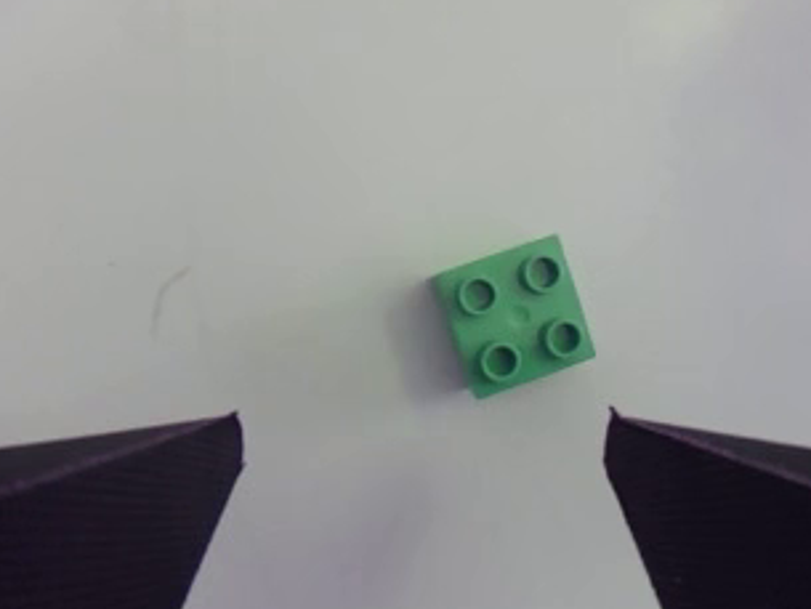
grip width for the green brick: 0.030 metres
the green brick camera range: 0.140 metres
